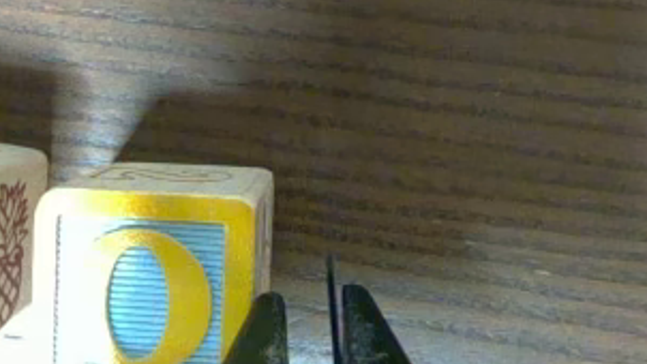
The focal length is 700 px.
range to the point at x=367, y=283 (cm)	12.4
measured distance the point at x=450, y=315 to the point at x=448, y=142 (cm)	3.0
range to the point at x=386, y=114 (cm)	11.9
estimated depth of the point at x=450, y=315 (cm)	12.5
the point at x=442, y=1–the point at x=483, y=52 distance (cm)	1.1
the point at x=367, y=283 / the point at x=435, y=191 distance (cm)	2.0
depth to the point at x=448, y=142 (cm)	12.0
